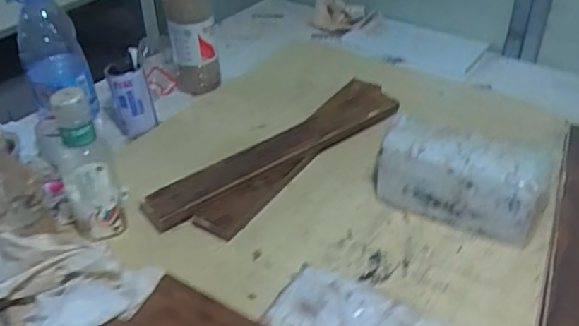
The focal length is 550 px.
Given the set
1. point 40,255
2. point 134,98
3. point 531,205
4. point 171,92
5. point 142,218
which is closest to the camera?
point 40,255

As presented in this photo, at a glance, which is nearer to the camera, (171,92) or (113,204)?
(113,204)

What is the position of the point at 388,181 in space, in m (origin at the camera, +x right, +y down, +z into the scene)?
(0.134, 0.025, 0.751)

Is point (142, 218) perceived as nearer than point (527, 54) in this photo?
Yes

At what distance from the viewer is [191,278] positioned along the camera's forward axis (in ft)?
2.208

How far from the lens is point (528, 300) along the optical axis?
635mm

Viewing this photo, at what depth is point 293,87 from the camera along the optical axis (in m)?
0.993

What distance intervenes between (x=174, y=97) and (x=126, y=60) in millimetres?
192

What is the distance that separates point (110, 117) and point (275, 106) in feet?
0.992

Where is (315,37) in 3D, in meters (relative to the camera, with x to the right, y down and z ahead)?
(0.057, -0.269, 1.187)

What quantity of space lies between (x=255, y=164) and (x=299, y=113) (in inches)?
6.94

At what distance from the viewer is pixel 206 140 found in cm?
91.4

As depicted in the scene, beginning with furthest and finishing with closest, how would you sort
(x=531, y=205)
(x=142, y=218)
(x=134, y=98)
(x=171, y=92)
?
1. (x=171, y=92)
2. (x=134, y=98)
3. (x=142, y=218)
4. (x=531, y=205)

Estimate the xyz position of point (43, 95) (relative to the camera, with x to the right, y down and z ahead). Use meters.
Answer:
(-0.427, -0.117, 0.959)

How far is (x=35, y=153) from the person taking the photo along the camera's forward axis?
3.040ft

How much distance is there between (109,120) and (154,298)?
51.2 centimetres

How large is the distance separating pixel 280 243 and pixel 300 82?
1.255ft

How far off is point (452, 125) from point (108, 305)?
19.52 inches

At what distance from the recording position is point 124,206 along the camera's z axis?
759 millimetres

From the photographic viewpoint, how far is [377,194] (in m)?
0.781

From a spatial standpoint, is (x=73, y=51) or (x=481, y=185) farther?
(x=73, y=51)

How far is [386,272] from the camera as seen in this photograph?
0.683m

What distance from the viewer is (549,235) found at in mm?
729
